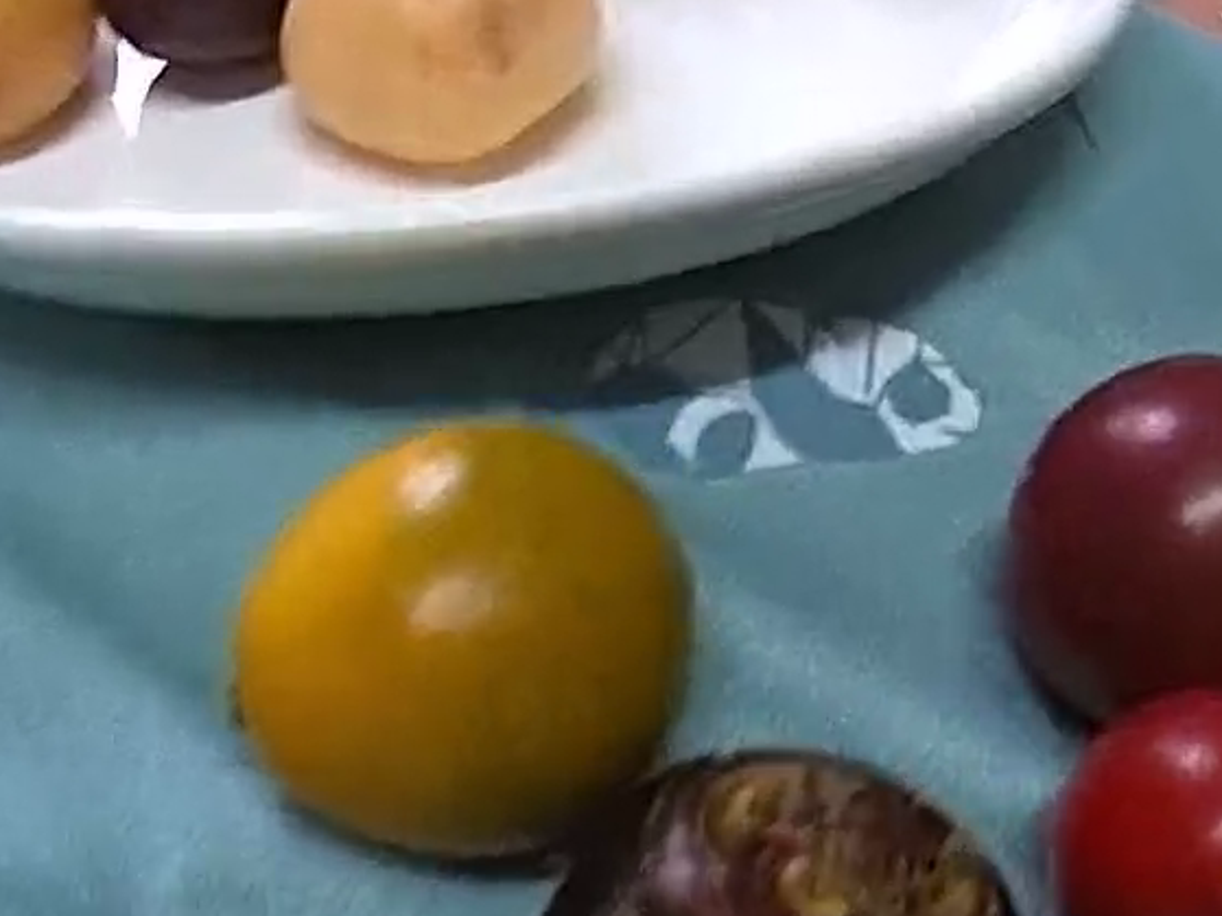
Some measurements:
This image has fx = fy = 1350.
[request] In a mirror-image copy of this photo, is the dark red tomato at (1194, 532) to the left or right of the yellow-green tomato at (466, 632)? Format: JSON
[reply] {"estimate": "left"}
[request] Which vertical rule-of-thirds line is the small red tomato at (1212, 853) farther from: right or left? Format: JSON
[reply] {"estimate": "left"}
